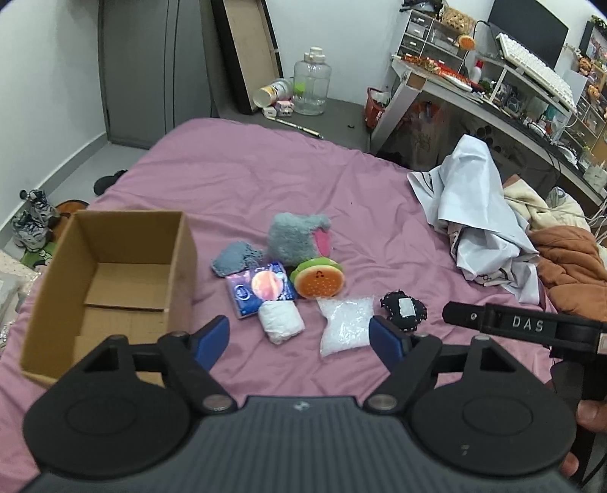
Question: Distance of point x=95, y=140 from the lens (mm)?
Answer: approximately 1168 mm

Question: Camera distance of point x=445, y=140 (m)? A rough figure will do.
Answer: approximately 0.85 m

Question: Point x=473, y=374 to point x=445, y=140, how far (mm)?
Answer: approximately 1016 mm

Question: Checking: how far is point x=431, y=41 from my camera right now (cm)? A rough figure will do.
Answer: approximately 63 cm

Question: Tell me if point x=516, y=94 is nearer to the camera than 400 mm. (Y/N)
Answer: N

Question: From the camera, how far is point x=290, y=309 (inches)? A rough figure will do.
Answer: approximately 12 in

